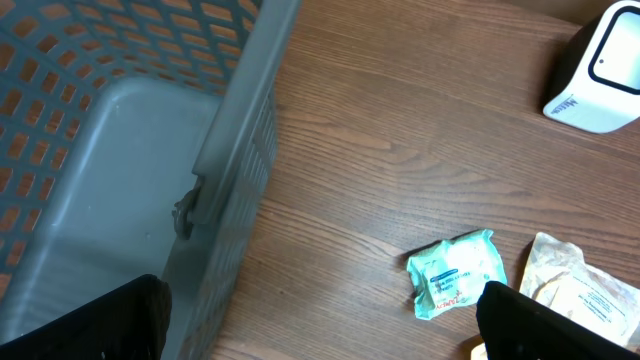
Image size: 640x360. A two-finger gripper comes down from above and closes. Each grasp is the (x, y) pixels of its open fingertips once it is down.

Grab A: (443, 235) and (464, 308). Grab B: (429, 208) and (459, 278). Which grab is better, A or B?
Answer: A

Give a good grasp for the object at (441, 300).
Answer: [[440, 234], [462, 310]]

